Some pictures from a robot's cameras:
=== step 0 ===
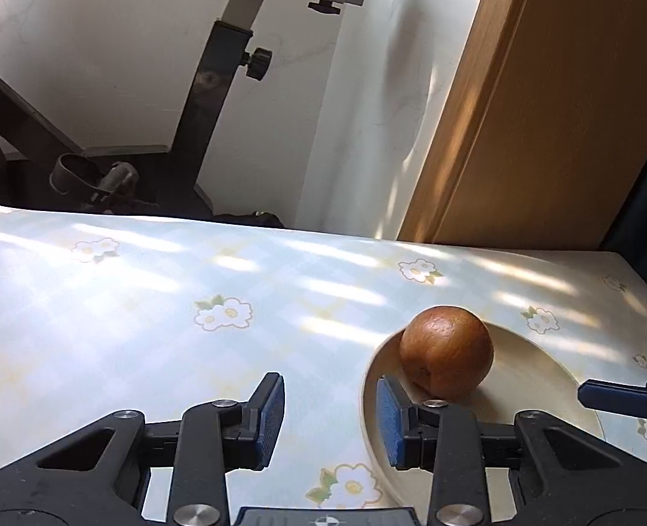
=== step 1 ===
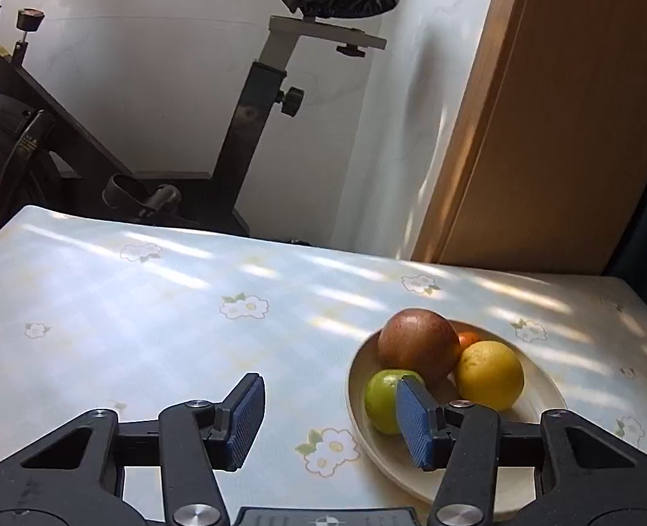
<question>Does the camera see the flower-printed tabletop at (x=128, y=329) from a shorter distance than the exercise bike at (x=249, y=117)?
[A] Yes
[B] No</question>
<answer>A</answer>
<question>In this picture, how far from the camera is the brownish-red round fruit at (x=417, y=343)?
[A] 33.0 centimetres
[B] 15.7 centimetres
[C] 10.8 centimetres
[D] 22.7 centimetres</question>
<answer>A</answer>
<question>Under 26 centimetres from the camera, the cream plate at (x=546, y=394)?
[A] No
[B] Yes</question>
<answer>A</answer>
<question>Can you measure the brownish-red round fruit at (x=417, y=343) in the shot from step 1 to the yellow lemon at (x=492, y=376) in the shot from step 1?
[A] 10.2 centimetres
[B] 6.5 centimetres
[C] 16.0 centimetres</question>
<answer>B</answer>
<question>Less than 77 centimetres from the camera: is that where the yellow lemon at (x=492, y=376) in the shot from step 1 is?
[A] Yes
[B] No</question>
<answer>A</answer>
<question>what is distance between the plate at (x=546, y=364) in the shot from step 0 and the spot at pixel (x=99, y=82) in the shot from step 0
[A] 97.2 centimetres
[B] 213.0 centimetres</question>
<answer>A</answer>
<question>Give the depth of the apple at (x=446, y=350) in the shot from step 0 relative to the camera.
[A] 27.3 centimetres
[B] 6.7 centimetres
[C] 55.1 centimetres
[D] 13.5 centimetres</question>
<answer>A</answer>
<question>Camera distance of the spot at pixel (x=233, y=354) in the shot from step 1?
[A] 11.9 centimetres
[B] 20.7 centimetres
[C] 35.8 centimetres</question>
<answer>C</answer>
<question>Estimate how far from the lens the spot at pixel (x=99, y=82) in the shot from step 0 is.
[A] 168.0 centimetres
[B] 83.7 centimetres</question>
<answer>B</answer>
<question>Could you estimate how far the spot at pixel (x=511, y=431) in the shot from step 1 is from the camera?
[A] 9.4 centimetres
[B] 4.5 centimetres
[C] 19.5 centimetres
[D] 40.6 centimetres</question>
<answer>A</answer>
